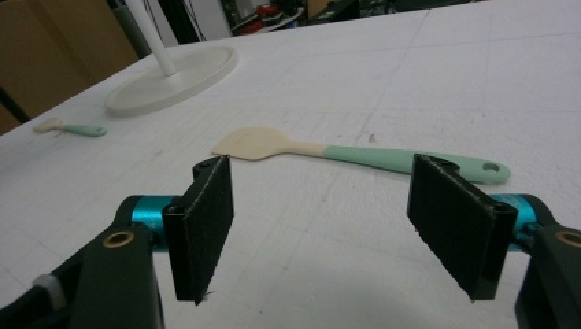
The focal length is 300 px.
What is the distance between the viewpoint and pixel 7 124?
149.1 centimetres

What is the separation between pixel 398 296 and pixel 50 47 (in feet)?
6.985

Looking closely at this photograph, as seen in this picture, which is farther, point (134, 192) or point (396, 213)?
point (134, 192)

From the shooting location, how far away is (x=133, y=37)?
6.755 ft

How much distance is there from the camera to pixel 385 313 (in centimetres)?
12.1

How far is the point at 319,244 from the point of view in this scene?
15.5 centimetres

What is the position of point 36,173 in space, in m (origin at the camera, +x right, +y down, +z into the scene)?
(-0.286, 0.011, 0.332)

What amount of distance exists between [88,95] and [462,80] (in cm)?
60.4

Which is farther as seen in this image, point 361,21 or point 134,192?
point 361,21

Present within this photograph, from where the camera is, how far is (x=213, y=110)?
0.331 metres

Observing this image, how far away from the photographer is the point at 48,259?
20.7 centimetres

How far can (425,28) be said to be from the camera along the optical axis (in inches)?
13.66

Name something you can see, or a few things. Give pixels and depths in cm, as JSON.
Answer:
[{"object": "spatula", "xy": [355, 156], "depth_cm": 19.5}]

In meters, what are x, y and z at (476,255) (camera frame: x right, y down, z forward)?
(0.043, 0.021, 0.068)

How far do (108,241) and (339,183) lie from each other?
0.140 m

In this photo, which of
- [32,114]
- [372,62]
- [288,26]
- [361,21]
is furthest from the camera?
[288,26]

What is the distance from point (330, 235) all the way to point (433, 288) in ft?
0.176

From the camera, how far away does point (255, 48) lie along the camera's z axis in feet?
1.565
